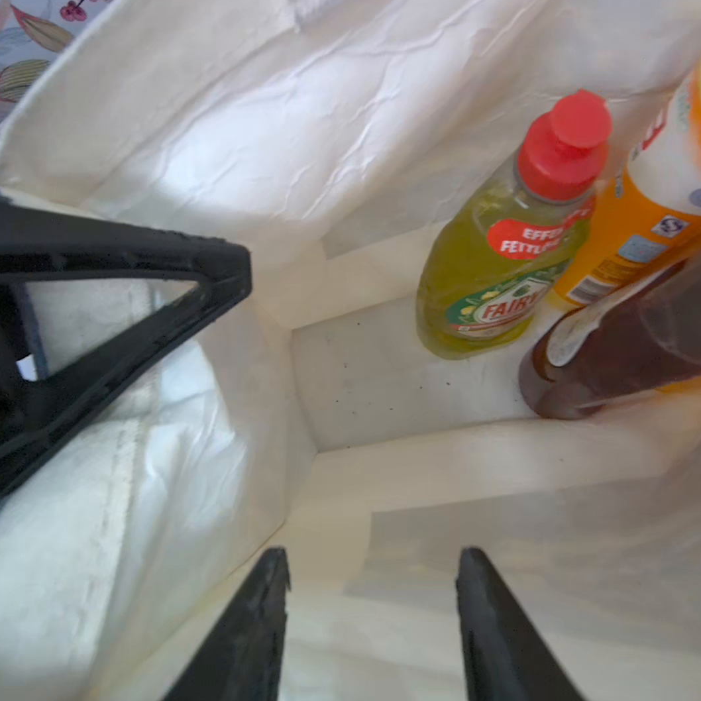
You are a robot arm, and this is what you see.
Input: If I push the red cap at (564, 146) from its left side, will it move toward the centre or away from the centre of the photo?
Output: Away from the centre.
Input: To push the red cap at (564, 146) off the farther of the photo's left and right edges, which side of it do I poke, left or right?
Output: Right.
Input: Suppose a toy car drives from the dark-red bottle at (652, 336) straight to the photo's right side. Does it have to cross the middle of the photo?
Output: No.
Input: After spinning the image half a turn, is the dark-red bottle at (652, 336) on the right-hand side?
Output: No.
